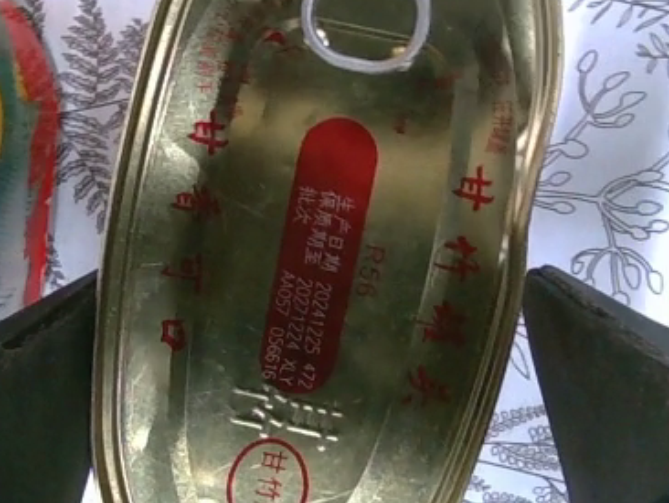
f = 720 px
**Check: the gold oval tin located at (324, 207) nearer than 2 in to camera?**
No

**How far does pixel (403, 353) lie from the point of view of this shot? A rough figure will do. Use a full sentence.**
The distance from the camera to pixel (403, 353) is 12 cm.

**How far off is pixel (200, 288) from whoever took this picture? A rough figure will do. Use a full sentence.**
Along the camera's viewing axis, pixel (200, 288) is 12 cm out.

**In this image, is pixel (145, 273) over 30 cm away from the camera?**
No

